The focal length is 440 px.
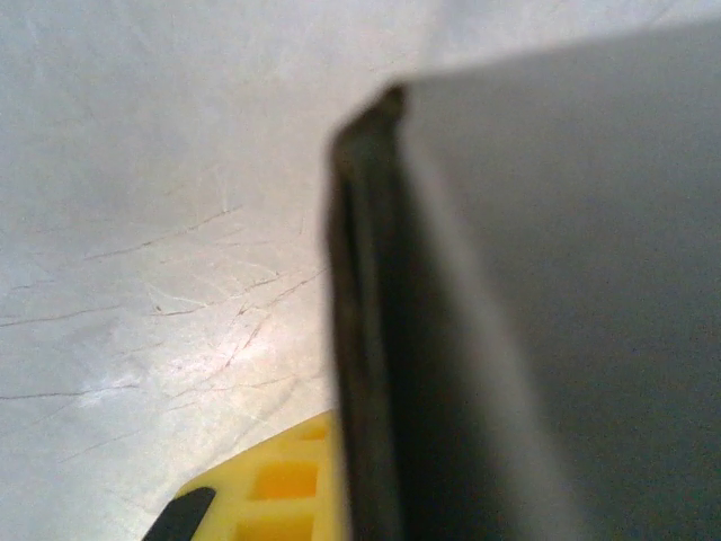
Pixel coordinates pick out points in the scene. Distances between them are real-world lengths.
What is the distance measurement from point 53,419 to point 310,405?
81 millimetres

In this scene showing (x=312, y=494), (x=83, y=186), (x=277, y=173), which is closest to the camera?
(x=312, y=494)

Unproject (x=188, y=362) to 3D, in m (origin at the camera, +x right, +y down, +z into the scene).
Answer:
(-0.052, 0.029, 0.139)

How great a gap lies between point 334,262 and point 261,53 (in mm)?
66

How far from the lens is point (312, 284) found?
15.1 centimetres

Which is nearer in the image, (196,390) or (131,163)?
(131,163)

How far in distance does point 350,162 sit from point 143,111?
0.06 meters

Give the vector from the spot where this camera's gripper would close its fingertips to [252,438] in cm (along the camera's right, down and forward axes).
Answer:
(-3.8, 2.6, 6.7)

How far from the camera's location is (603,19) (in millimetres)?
172

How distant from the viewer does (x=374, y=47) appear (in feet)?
0.44

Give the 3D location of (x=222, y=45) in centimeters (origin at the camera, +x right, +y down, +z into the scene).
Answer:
(-3.5, -5.9, 11.5)

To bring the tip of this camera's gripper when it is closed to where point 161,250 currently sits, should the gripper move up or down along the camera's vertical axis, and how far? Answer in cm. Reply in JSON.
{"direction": "up", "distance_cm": 4.1}

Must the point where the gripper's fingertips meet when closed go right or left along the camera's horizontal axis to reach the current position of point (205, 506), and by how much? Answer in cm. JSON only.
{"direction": "left", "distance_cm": 2.1}

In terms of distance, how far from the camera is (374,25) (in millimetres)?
132

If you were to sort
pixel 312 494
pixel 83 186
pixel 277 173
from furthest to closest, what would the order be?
pixel 277 173 > pixel 83 186 > pixel 312 494

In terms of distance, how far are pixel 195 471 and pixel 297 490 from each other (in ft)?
0.33

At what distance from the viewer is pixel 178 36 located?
110 millimetres

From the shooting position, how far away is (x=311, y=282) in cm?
15.0

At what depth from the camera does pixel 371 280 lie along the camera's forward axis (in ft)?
0.48

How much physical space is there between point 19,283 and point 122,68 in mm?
60

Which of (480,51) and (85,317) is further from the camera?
(480,51)

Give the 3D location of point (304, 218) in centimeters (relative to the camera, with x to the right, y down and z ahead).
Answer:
(-1.6, -1.7, 14.2)

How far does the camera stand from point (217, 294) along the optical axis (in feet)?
0.45

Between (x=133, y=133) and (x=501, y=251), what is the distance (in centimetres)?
12.4

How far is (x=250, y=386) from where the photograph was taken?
15.3cm

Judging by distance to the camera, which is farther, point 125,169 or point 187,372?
point 187,372

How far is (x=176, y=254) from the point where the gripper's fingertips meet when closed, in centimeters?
7.4
